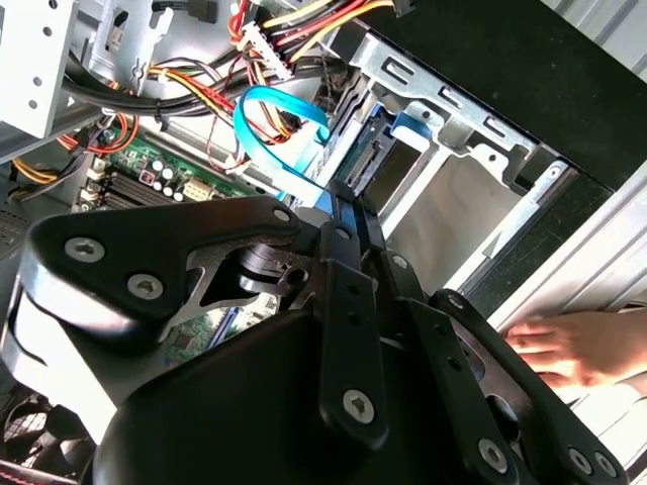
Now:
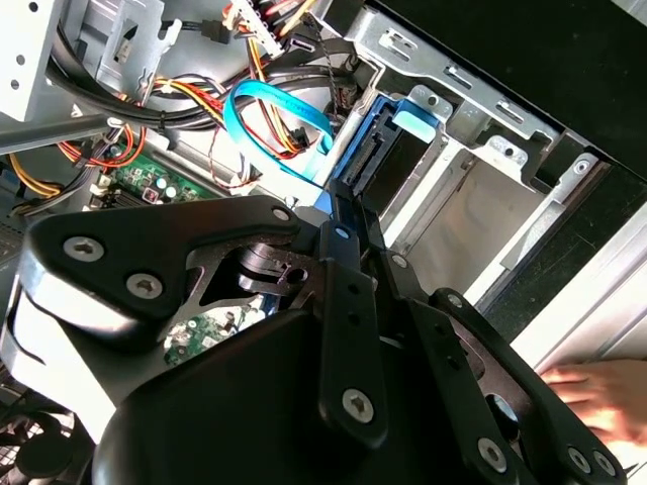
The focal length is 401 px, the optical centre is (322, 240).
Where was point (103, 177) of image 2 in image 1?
[98, 160]
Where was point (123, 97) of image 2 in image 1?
[115, 85]
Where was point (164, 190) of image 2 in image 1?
[160, 172]
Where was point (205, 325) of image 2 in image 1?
hidden
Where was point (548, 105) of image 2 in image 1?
[528, 124]
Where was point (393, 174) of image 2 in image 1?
[390, 176]
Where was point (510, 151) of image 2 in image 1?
[493, 156]
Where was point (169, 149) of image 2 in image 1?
[162, 130]
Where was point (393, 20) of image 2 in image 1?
[394, 49]
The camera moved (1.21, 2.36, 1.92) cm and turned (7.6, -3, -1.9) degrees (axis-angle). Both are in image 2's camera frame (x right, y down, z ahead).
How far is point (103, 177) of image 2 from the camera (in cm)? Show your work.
Match in image 1: (98, 160)
Lens distortion: small
With the camera's turn undone = (98, 160) rotated by (-7.6, 3, 1.9) degrees = (130, 209)
Shift in y = 209 - 177 = 32 px
Pixels from centre = 209 - 240 = -31 px
Depth = (focal length * move down - pixels from centre * move ahead) / shift = (401 * 2.36 - (-31) * 1.92) / 32 = (946.36 - (-59.52)) / 32 = 1005.88 / 32 = 31.4 cm
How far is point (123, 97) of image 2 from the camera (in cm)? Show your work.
Match in image 1: (115, 85)
Lens distortion: small
With the camera's turn undone = (115, 85) rotated by (-7.6, 3, 1.9) degrees = (153, 141)
Shift in y = 141 - 97 = 44 px
Pixels from centre = 141 - 240 = -99 px
Depth = (focal length * move down - pixels from centre * move ahead) / shift = (401 * 2.36 - (-99) * 1.92) / 44 = (946.36 - (-190.08)) / 44 = 1136.44 / 44 = 25.8 cm
